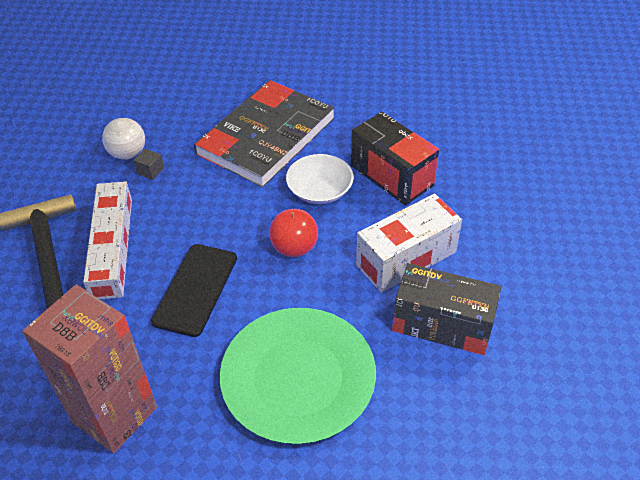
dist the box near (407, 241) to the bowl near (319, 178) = 23.6 cm
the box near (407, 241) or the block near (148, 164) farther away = The block
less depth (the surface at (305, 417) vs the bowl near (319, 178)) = The surface at (305, 417)
